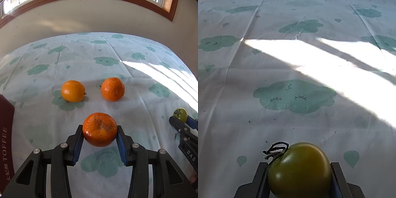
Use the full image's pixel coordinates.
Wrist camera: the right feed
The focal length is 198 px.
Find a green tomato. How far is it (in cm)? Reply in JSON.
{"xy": [299, 176], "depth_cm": 9.6}
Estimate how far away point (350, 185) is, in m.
0.096
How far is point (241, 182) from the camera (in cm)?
12.3
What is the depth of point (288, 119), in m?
0.157
